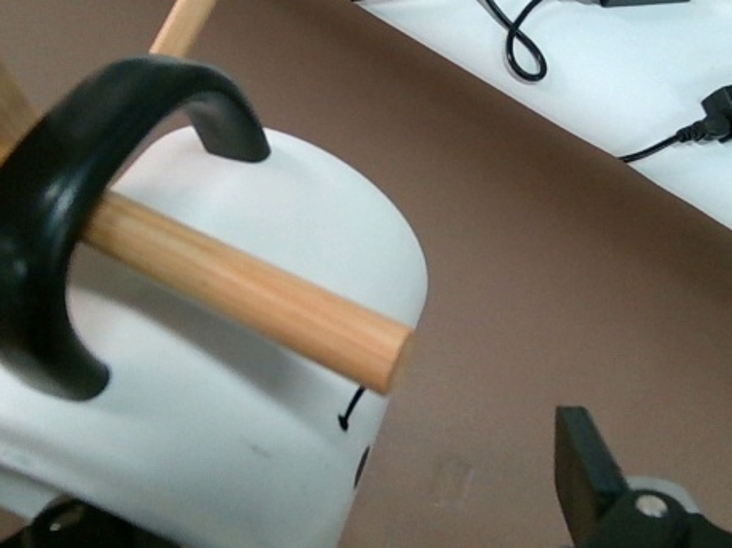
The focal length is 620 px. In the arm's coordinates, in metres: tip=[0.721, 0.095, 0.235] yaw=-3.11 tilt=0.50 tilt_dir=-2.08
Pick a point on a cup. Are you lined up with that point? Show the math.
Cup: pixel (227, 344)
Spot straight below the gripper: (307, 416)
Error right in the picture ≈ -0.040 m
Error up in the picture ≈ 0.016 m
Picture right, in the arm's axes = (cos(yaw), sin(yaw)) = (cos(-3.11), sin(-3.11)) = (-1.000, -0.032)
Picture up, in the arm's axes = (-sin(yaw), cos(yaw)) = (0.032, -1.000)
Move = error right × picture right + error up × picture up = -0.040 × (-1.000, -0.032) + 0.016 × (0.032, -1.000) = (0.041, -0.015) m
New position = tip + move = (0.721, 0.095) + (0.041, -0.015) = (0.762, 0.080) m
Length of the move = √(0.041² + (-0.015)²) = 0.044 m
Lined up (within 0.02 m)? 0.044 ≥ 0.02, so no
